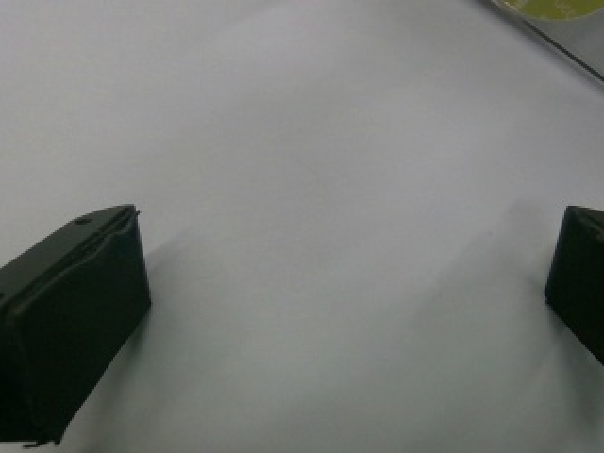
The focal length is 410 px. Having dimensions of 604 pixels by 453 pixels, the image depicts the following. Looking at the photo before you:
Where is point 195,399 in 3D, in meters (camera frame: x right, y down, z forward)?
(-0.022, 0.037, 0.087)

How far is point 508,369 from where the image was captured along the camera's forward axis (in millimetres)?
87

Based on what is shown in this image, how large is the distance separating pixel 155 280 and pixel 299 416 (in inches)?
1.77

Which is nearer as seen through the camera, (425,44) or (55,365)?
(55,365)

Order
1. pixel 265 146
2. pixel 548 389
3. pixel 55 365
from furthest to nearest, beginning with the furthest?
pixel 265 146
pixel 548 389
pixel 55 365

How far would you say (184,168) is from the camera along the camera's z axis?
109 mm

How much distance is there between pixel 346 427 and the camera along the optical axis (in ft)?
0.276

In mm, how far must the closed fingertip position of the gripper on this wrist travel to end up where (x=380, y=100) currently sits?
43

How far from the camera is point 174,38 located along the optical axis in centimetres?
12.8

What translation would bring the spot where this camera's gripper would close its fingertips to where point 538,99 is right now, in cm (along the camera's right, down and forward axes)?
(5.4, -4.4, 0.4)

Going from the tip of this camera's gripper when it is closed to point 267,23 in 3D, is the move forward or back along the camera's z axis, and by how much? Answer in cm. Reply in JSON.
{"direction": "forward", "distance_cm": 1.8}

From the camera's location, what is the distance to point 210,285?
0.097m

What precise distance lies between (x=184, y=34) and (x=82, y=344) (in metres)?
0.101

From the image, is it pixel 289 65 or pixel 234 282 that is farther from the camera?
pixel 289 65

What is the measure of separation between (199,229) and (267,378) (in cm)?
3.9

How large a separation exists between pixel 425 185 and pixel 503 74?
0.047m

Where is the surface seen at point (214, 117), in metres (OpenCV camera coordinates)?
(-0.025, -0.030, 0.116)

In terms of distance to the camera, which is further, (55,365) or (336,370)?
(336,370)

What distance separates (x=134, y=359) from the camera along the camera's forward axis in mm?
91

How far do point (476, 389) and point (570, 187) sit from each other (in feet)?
0.194

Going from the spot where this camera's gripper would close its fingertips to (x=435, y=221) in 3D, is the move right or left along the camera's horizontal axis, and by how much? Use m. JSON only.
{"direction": "right", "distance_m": 0.018}

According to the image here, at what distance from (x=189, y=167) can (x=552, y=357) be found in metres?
0.099

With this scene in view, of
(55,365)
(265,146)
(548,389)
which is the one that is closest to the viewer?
(55,365)

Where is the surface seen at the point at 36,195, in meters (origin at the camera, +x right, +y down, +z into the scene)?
(-0.068, -0.008, 0.108)

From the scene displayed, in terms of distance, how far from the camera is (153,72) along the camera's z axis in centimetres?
12.3

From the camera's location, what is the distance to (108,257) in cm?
7.0

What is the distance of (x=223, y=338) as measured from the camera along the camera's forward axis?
0.092 m
